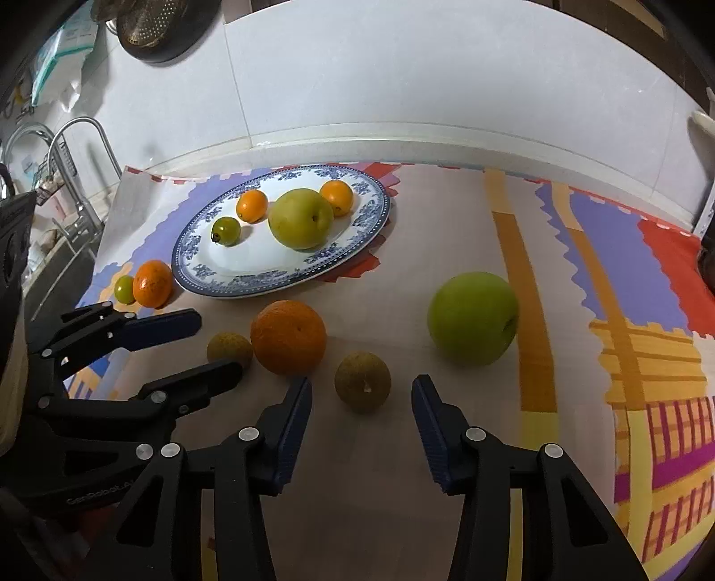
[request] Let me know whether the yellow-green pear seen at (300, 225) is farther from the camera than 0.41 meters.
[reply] No
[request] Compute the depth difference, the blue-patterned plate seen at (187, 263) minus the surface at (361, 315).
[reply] 0.039 meters
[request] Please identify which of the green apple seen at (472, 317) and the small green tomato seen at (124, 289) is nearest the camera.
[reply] The green apple
